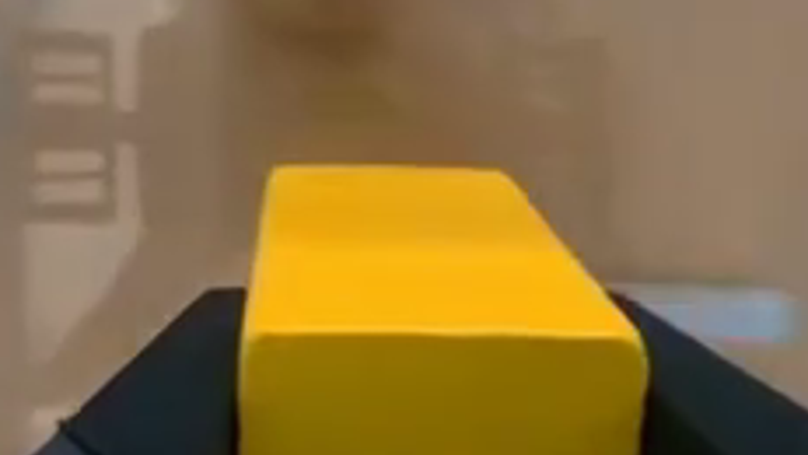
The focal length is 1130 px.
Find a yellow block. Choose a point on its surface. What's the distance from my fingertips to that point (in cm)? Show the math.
Where the fingertips would meet: at (419, 355), depth ≈ 11.0 cm
Yellow block: at (435, 425), depth ≈ 8.1 cm
Forward = object depth - fingertip depth = 8.1 - 11.0 = -2.9 cm
Right of the fingertips ≈ -0.1 cm
Down from the fingertips ≈ 0.0 cm
Straight-line distance = √(forward² + right² + down²) = √((-2.9)² + (-0.1)² + 0.0²) = 2.9 cm
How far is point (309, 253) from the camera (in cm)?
10.3
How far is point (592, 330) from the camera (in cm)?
8.2
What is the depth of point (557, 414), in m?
0.081
